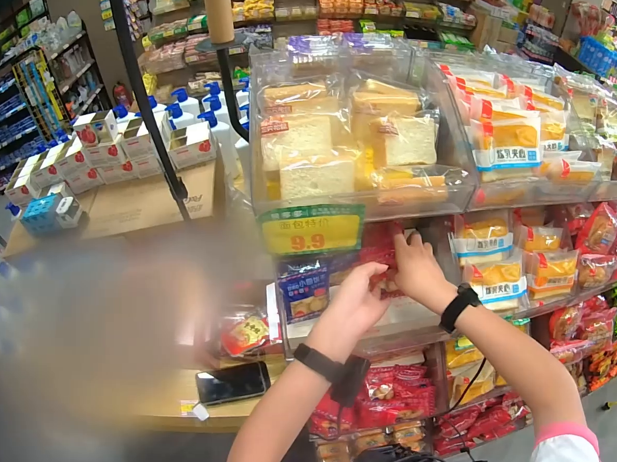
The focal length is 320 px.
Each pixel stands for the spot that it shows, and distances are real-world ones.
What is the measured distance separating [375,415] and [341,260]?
331mm

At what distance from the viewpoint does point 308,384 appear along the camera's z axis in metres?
0.339

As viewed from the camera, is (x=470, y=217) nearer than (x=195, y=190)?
Yes

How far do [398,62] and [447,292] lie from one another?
440mm

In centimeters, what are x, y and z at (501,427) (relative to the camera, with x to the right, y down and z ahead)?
(50.4, 52.8, 62.4)

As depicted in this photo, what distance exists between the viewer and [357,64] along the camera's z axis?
519 millimetres

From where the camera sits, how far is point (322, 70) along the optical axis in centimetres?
52.8

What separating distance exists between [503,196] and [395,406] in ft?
1.500

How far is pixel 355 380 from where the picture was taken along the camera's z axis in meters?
0.375

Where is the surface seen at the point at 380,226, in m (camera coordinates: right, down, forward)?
(0.122, -0.008, 0.542)

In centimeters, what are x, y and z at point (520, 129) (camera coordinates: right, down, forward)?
(30.6, -15.5, 37.9)

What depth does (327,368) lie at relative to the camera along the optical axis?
0.361m

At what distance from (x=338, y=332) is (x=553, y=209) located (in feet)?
1.881

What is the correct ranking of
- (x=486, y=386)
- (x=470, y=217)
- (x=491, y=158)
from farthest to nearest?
(x=486, y=386), (x=470, y=217), (x=491, y=158)

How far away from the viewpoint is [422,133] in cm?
45.4

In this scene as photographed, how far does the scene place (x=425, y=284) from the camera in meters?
0.410

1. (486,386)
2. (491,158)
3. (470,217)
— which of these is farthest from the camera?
(486,386)

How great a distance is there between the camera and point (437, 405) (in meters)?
0.584

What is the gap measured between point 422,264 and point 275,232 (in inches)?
8.34

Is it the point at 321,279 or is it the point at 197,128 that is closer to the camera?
the point at 321,279

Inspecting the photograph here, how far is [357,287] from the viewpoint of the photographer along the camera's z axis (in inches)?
15.91

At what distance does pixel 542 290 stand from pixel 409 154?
1.231 ft

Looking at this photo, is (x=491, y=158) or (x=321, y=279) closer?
(x=491, y=158)
